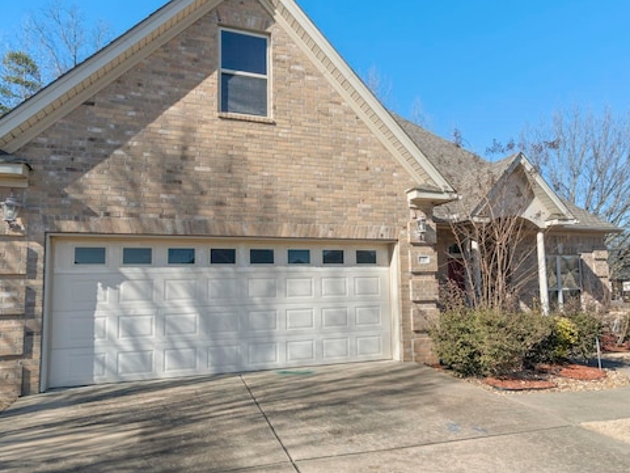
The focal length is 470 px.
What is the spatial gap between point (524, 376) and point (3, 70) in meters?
30.0

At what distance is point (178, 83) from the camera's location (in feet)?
27.8

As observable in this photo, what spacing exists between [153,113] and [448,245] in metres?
8.13

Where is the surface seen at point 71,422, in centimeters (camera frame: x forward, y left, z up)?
(613, 306, -234)

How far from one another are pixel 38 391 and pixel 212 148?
477 centimetres

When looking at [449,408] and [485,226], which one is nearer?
[449,408]

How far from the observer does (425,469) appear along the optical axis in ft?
14.8

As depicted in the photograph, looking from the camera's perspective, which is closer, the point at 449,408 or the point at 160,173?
the point at 449,408

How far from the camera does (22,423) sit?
614cm

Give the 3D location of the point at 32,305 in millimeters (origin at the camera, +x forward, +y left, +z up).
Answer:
(7510, 4380, -1070)

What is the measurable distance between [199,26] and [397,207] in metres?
5.14

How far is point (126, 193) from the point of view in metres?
8.01

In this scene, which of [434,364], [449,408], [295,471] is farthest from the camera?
[434,364]

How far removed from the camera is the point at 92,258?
26.6 feet

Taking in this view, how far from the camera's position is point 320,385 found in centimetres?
783

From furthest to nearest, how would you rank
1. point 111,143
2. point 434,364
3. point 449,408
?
point 434,364 → point 111,143 → point 449,408

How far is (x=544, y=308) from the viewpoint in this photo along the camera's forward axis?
11423 millimetres

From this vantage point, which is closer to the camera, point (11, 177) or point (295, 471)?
point (295, 471)

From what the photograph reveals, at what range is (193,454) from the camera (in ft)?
16.4

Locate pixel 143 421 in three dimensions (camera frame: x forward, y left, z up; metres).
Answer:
(6.10, 2.16, -2.32)

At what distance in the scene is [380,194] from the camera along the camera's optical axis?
377 inches

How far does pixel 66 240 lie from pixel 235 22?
16.3 feet

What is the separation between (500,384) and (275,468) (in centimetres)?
472
